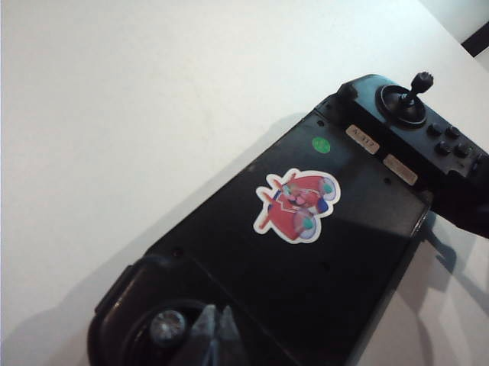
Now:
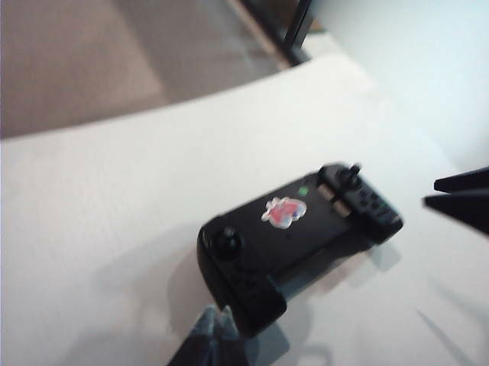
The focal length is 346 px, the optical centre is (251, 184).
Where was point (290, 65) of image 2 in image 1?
out of view
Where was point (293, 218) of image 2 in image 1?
[322, 213]
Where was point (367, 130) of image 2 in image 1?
[371, 12]
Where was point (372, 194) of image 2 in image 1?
[447, 132]
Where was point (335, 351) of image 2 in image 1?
out of view
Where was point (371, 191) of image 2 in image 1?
[444, 126]
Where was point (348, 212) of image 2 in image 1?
[414, 175]
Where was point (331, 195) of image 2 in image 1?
[374, 145]
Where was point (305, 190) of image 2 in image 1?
[324, 141]
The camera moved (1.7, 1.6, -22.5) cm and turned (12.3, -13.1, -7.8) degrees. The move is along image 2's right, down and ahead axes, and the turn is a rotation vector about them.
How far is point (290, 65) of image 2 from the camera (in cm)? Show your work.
In image 1: out of view, so can't triangulate
Estimated depth ≈ 181.8 cm
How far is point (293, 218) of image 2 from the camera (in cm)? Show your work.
In image 1: (322, 213)
Lens distortion: small
Corrected for the turn = (322, 213) rotated by (-12.3, 13.1, 7.8) degrees = (405, 313)
Shift in x = 405 - 293 = 112 px
Pixels from centre = 405 - 251 = 154 px
Depth = (focal length · move right - pixels from centre · move ahead) / shift = (346 · 1.7 - 154 · (-22.5)) / 112 = (588.2 - (-3465)) / 112 = 4053.2 / 112 = 36.2 cm
